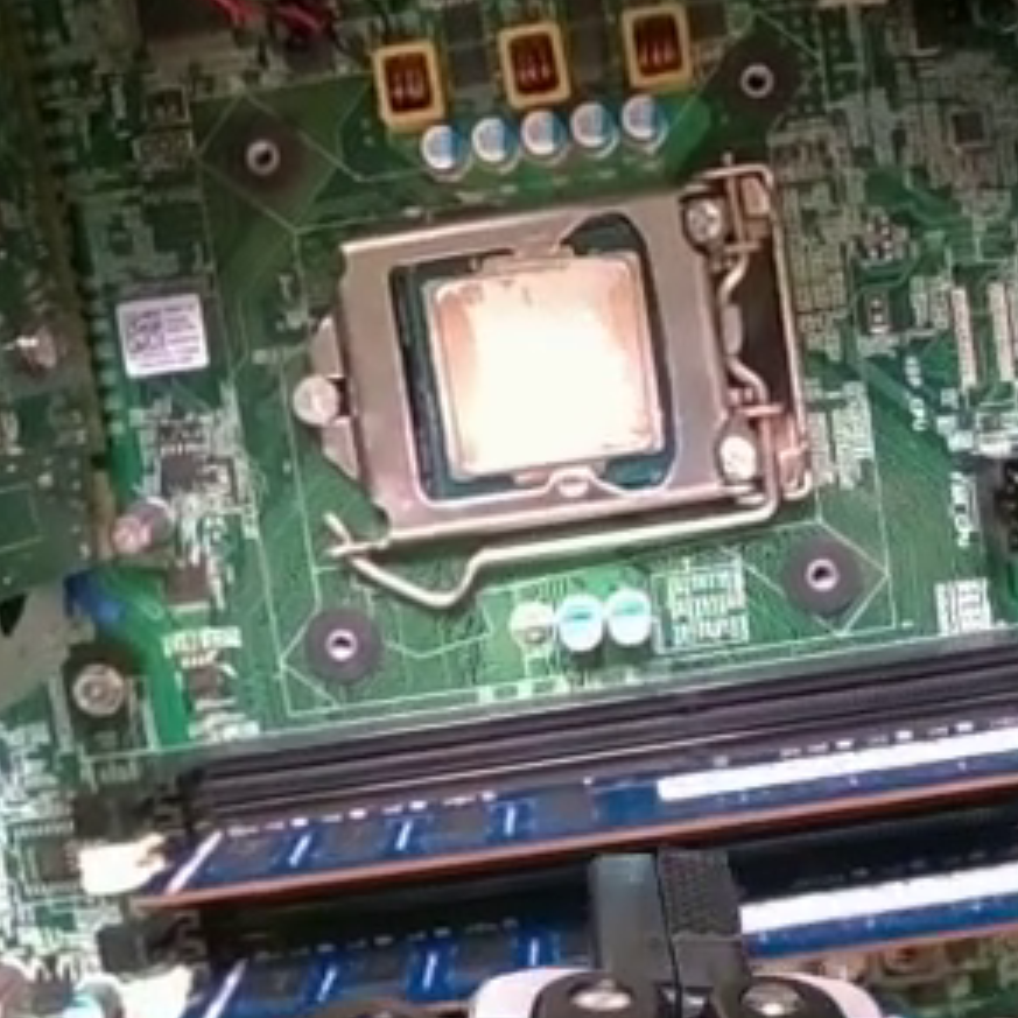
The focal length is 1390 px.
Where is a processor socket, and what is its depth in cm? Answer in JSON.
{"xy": [557, 379], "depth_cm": 20.6}
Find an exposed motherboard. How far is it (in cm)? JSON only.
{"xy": [316, 299], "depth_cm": 21.0}
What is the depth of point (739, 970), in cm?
13.6
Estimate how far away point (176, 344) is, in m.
0.211
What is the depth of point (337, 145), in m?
0.207
